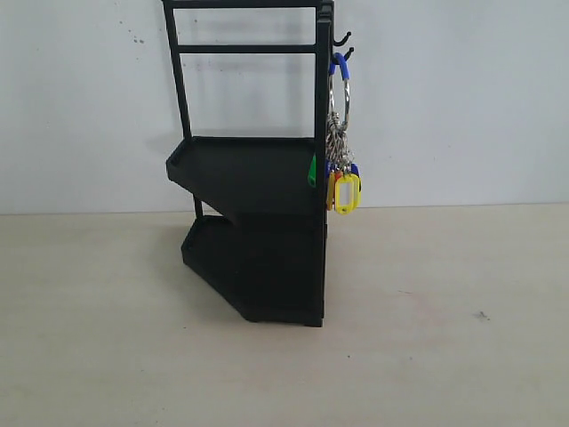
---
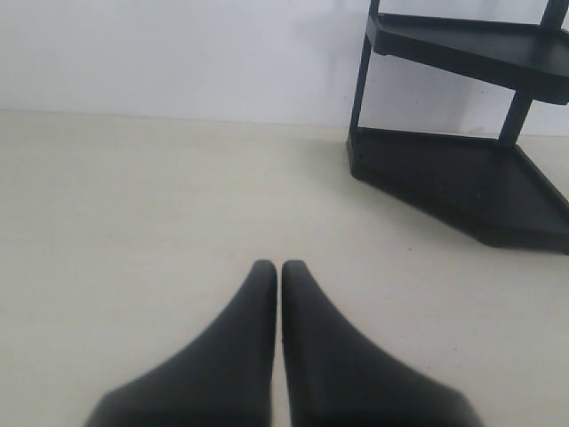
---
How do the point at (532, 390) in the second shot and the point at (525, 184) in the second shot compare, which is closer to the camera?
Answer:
The point at (532, 390) in the second shot.
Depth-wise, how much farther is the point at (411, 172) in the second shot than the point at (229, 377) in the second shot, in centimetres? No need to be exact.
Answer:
Roughly 48 cm.
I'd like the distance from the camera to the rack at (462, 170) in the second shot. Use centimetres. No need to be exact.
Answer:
Roughly 56 cm.
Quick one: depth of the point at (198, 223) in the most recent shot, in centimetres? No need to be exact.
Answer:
Roughly 46 cm.
